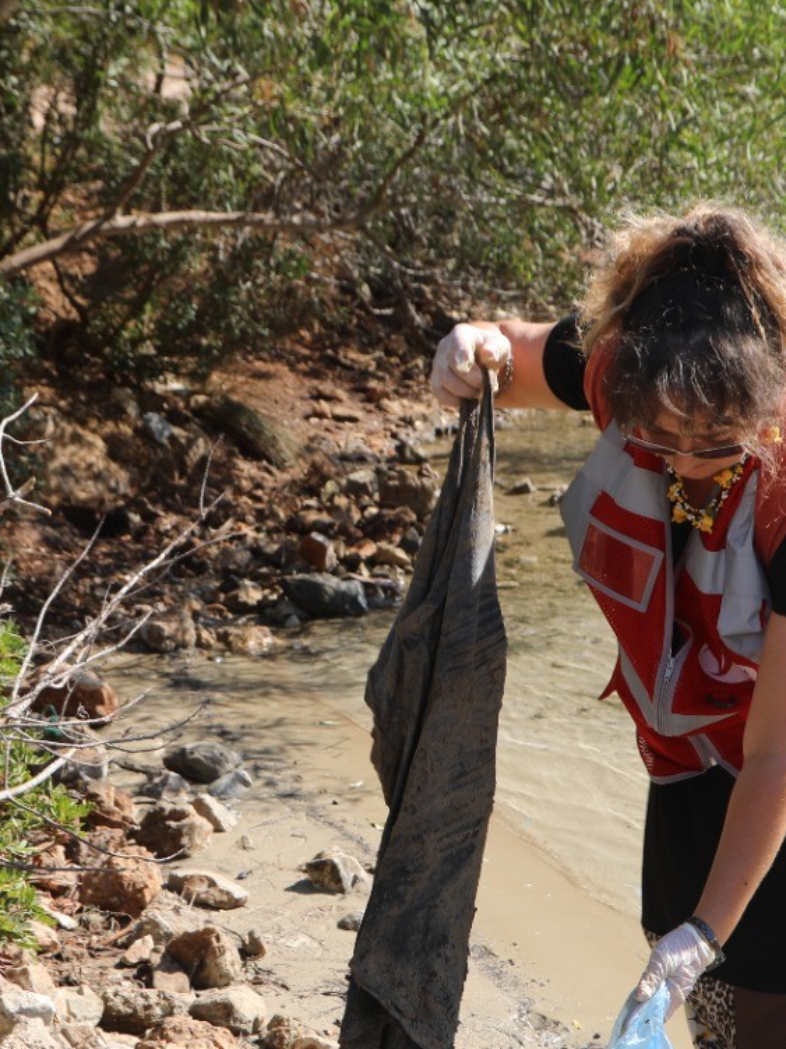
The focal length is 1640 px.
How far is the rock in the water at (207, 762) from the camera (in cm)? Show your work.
Edges: (165, 768), (240, 755)
True span ≈ 27.0 cm
Span in the image = sqrt((240 - 165)^2 + (768 - 755)^2) = 76 px
Depth = focal length * true span / span in the image = 1640 * 27.0 / 76 = 582.6 cm
